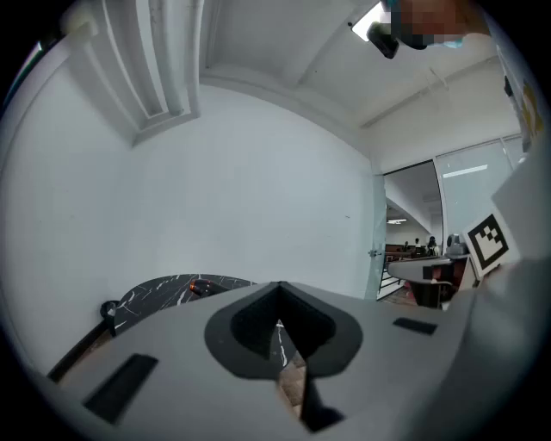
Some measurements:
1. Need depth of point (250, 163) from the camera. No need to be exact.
approximately 102 cm
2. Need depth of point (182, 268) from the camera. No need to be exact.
approximately 78 cm
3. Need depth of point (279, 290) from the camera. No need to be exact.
approximately 10 cm
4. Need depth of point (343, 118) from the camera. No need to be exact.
approximately 165 cm
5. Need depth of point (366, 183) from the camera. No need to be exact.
approximately 159 cm
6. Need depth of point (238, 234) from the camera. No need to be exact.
approximately 95 cm
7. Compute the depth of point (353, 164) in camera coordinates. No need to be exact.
approximately 152 cm
